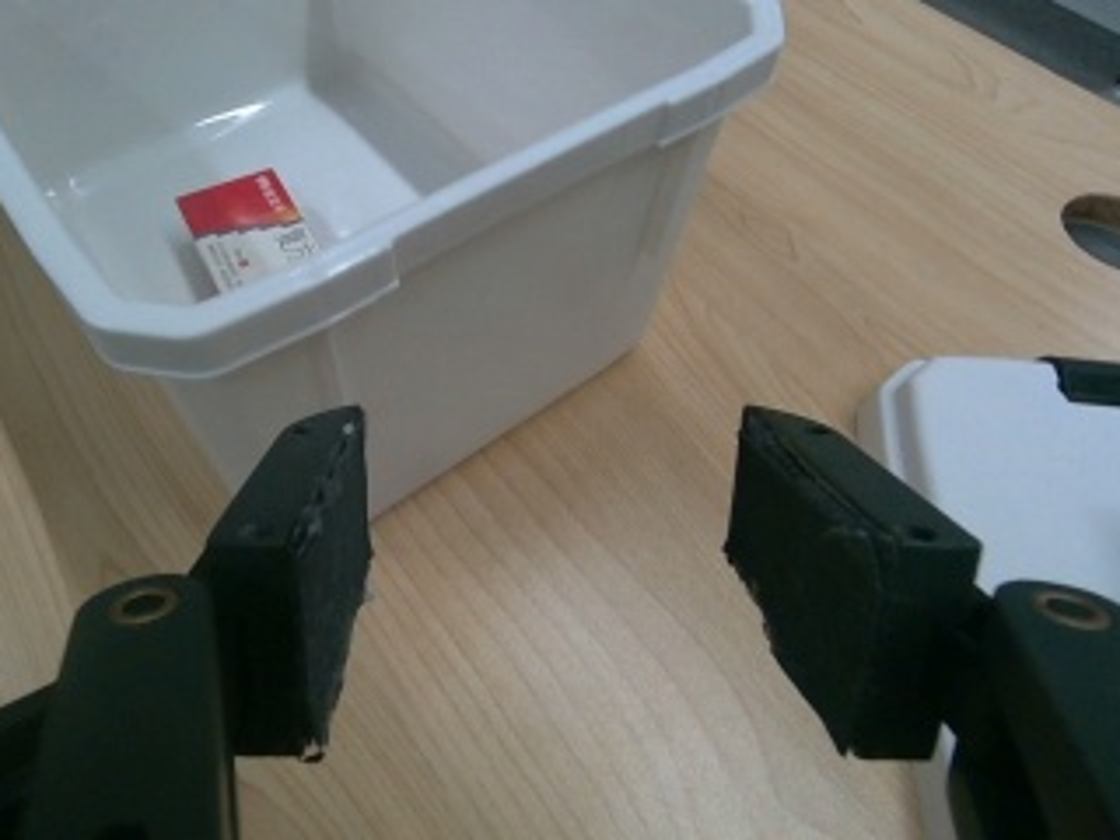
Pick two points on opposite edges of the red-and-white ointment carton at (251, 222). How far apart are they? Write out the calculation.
True size ~ 4.0 cm
Edge pixels: (197, 247), (296, 203)
Size in the image = sqrt((296 - 197)**2 + (247 - 203)**2) = 108 px
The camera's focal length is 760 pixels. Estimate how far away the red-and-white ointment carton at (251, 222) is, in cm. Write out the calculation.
Distance from the camera = focal length * true size / size in the image = 760 * 4.0 / 108 = 28.1 cm
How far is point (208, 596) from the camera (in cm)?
6.9
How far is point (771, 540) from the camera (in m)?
0.09
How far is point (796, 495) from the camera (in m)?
0.08
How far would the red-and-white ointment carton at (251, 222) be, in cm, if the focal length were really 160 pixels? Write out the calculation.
Distance from the camera = focal length * true size / size in the image = 160 * 4.0 / 108 = 5.9 cm
